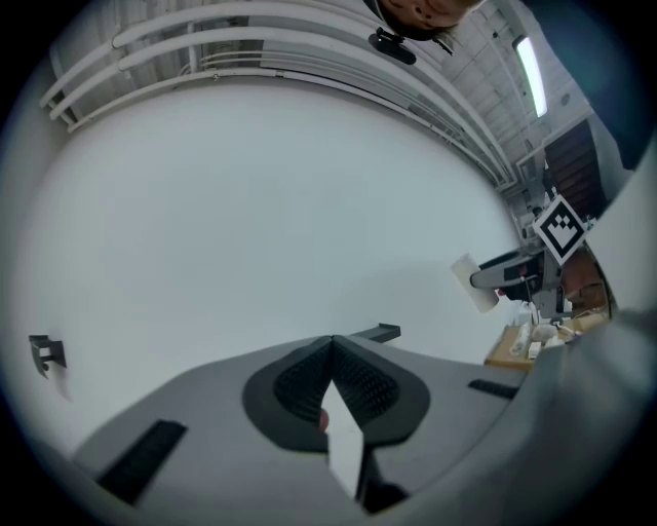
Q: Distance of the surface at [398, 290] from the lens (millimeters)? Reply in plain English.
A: The surface at [398, 290] sits 455 mm from the camera.
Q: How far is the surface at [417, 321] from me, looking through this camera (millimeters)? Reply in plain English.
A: From the lens, the surface at [417, 321] is about 449 mm away.
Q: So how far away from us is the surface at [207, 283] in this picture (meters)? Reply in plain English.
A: The surface at [207, 283] appears at a camera distance of 0.29 m.
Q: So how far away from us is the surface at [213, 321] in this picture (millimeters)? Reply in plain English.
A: The surface at [213, 321] is at a depth of 278 mm.
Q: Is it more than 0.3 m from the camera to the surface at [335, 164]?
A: yep
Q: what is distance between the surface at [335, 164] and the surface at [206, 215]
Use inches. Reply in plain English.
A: The estimated distance from the surface at [206, 215] to the surface at [335, 164] is 18 in.
